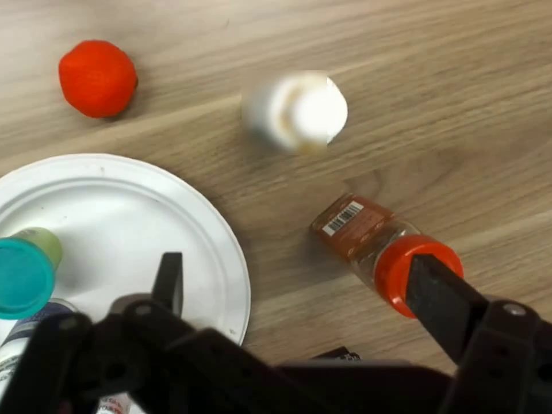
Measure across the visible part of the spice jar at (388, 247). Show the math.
Real span ≈ 4.3 cm
Opposite edges: (361, 280), (410, 223)
Apparent span = √((410 − 361)² + (280 − 223)²) = 75 px
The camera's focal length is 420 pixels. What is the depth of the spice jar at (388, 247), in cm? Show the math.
Depth = focal length × real span ÷ apparent span = 420 × 4.3 ÷ 75 = 24.1 cm
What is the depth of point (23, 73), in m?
0.276
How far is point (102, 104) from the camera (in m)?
0.251
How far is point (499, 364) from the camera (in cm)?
8.7
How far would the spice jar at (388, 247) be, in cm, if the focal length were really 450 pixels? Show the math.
Depth = focal length × real span ÷ apparent span = 450 × 4.3 ÷ 75 = 25.8 cm
